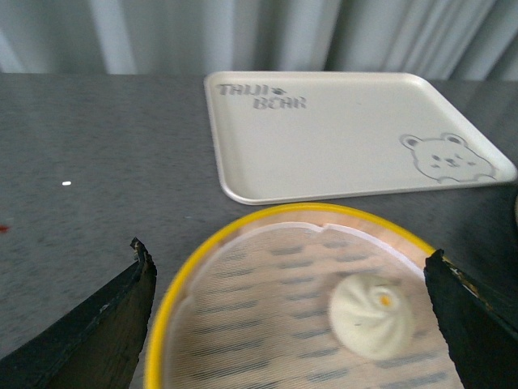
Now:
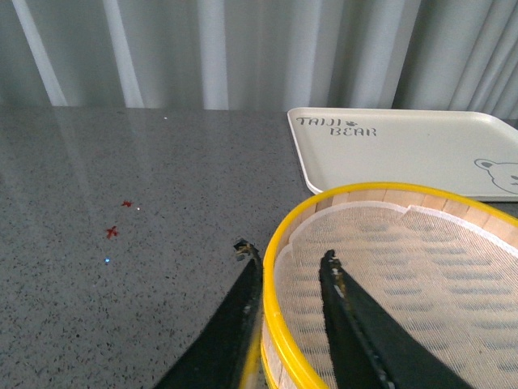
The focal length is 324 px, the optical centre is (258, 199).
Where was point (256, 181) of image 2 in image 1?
[166, 180]
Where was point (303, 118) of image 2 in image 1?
[224, 85]
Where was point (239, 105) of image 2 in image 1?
[150, 68]
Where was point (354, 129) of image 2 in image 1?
[281, 99]
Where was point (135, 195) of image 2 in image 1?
[13, 213]
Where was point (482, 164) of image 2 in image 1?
[408, 141]
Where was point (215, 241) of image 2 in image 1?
[113, 272]
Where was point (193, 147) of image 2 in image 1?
[90, 133]
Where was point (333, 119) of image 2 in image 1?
[258, 86]
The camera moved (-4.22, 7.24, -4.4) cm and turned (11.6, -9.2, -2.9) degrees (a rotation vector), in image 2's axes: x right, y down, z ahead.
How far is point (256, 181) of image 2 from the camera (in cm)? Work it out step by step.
Match in image 1: (166, 180)
Lens distortion: small
Without the rotation = (166, 180) rotated by (-11.6, 9.2, 2.9) degrees = (219, 242)
Parallax in y = 242 - 181 = 61 px
Pixels from centre = 242 - 199 = 43 px
Depth = (focal length × move down - pixels from centre × move ahead) / parallax = (324 × 7.24 - 43 × (-4.4)) / 61 = (2345.76 - (-189.2)) / 61 = 2534.96 / 61 = 41.6 cm
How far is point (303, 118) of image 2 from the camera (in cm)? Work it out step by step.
Match in image 1: (224, 85)
Lens distortion: small
Without the rotation = (224, 85) rotated by (-11.6, 9.2, 2.9) degrees = (281, 155)
Parallax in y = 155 - 118 = 37 px
Pixels from centre = 155 - 199 = -44 px
Depth = (focal length × move down - pixels from centre × move ahead) / parallax = (324 × 7.24 - (-44) × (-4.4)) / 37 = (2345.76 - 193.6) / 37 = 2152.16 / 37 = 58.2 cm
